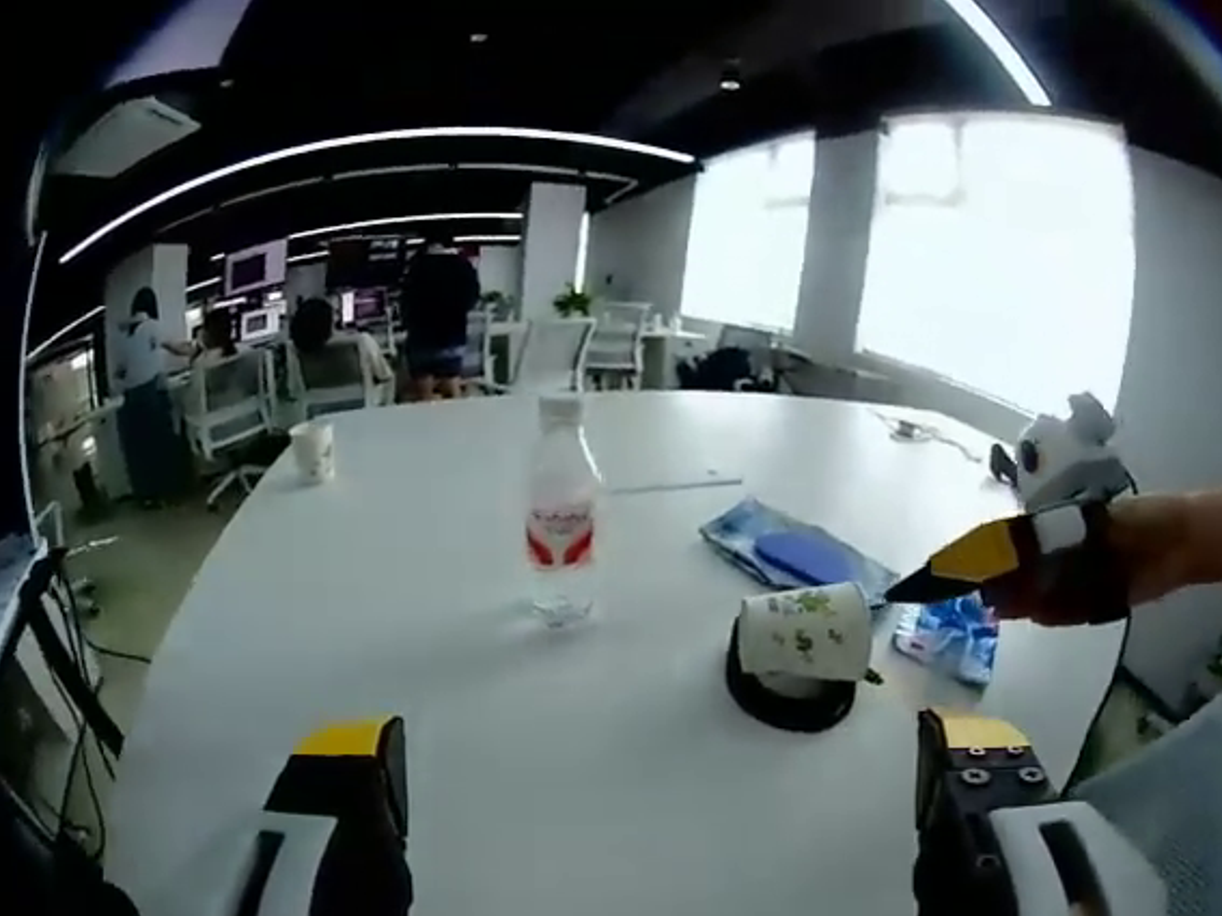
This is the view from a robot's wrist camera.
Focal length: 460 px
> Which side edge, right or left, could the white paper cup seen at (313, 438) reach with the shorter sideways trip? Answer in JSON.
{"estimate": "left"}
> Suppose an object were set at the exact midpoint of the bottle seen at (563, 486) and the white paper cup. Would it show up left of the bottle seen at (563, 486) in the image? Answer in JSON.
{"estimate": "yes"}
